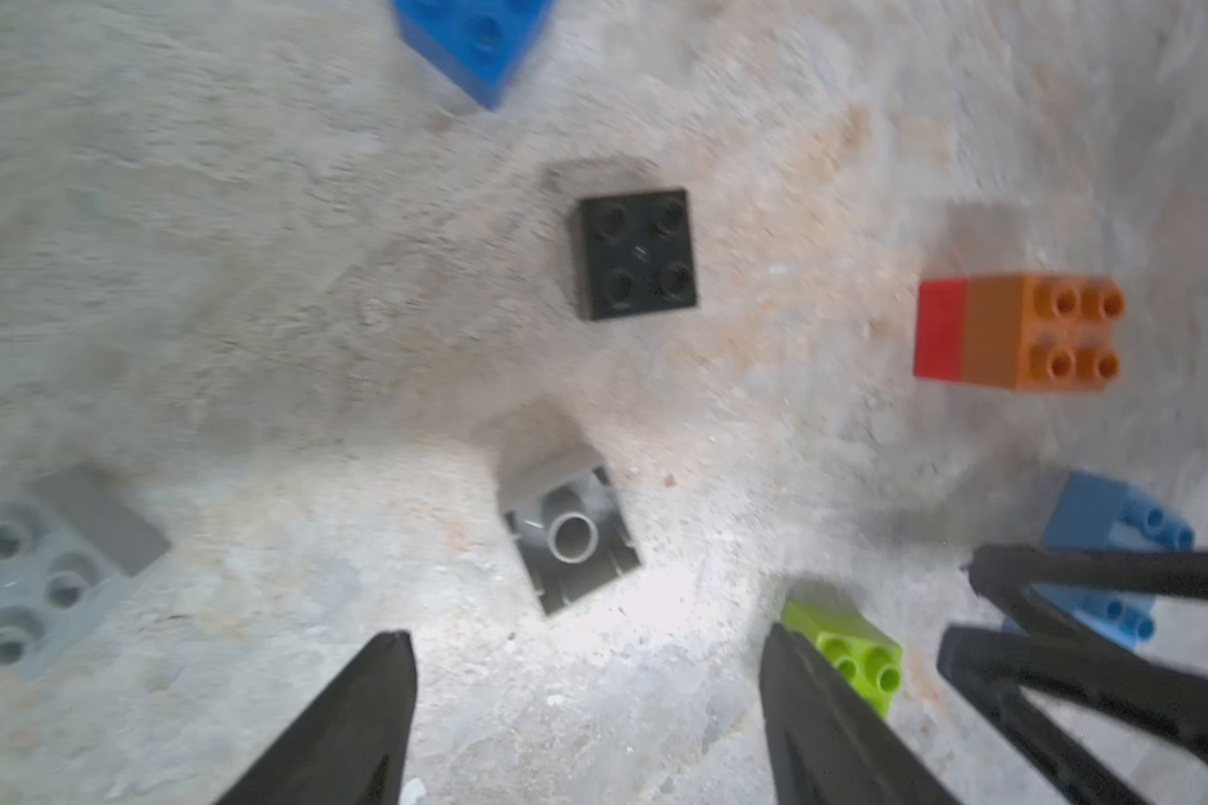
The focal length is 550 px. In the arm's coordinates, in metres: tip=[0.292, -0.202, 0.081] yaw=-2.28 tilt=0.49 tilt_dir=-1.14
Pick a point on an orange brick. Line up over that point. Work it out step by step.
Orange brick: at (1042, 333)
Spot straight below the gripper: (550, 543)
Gap right in the image ~ 0.134 m
Gap up in the image ~ 0.051 m
Image right, in the arm's axes = (cos(yaw), sin(yaw)) = (cos(-2.28), sin(-2.28)) = (-0.651, -0.759)
Image up, in the arm's axes = (-sin(yaw), cos(yaw)) = (0.759, -0.651)
Move = gap right * image right + gap up * image up = 0.134 * (-0.651, -0.759) + 0.051 * (0.759, -0.651) = (-0.049, -0.135) m
Goal = tip + move = (0.292, -0.202) + (-0.049, -0.135) = (0.243, -0.337) m
Distance to move = sqrt((-0.049)**2 + (-0.135)**2) = 0.144 m
Lined up already (within 0.02 m)? 0.144 >= 0.02, so no
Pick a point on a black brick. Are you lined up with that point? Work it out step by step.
Black brick: at (636, 255)
Spot straight below the gripper: (550, 543)
Gap right in the image ~ 0.023 m
Gap up in the image ~ 0.071 m
Image right, in the arm's axes = (cos(yaw), sin(yaw)) = (cos(-2.28), sin(-2.28)) = (-0.651, -0.759)
Image up, in the arm's axes = (-sin(yaw), cos(yaw)) = (0.759, -0.651)
Move = gap right * image right + gap up * image up = 0.023 * (-0.651, -0.759) + 0.071 * (0.759, -0.651) = (0.039, -0.064) m
Goal = tip + move = (0.292, -0.202) + (0.039, -0.064) = (0.331, -0.266) m
Distance to move = sqrt(0.039**2 + (-0.064)**2) = 0.075 m
Lined up (within 0.02 m)? 0.075 >= 0.02, so no
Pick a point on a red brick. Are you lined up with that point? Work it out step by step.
Red brick: at (940, 333)
Spot straight below the gripper: (550, 543)
Gap right in the image ~ 0.126 m
Gap up in the image ~ 0.051 m
Image right, in the arm's axes = (cos(yaw), sin(yaw)) = (cos(-2.28), sin(-2.28)) = (-0.651, -0.759)
Image up, in the arm's axes = (-sin(yaw), cos(yaw)) = (0.759, -0.651)
Move = gap right * image right + gap up * image up = 0.126 * (-0.651, -0.759) + 0.051 * (0.759, -0.651) = (-0.043, -0.129) m
Goal = tip + move = (0.292, -0.202) + (-0.043, -0.129) = (0.249, -0.331) m
Distance to move = sqrt((-0.043)**2 + (-0.129)**2) = 0.136 m
Lined up (within 0.02 m)? 0.136 >= 0.02, so no
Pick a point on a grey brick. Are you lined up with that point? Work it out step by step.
Grey brick: at (36, 572)
Spot straight below the gripper: (550, 543)
Gap right in the image ~ -0.115 m
Gap up in the image ~ 0.003 m
Image right, in the arm's axes = (cos(yaw), sin(yaw)) = (cos(-2.28), sin(-2.28)) = (-0.651, -0.759)
Image up, in the arm's axes = (-sin(yaw), cos(yaw)) = (0.759, -0.651)
Move = gap right * image right + gap up * image up = -0.115 * (-0.651, -0.759) + 0.003 * (0.759, -0.651) = (0.077, 0.085) m
Goal = tip + move = (0.292, -0.202) + (0.077, 0.085) = (0.369, -0.117) m
Distance to move = sqrt(0.077**2 + 0.085**2) = 0.115 m
Lined up (within 0.02 m)? 0.115 >= 0.02, so no
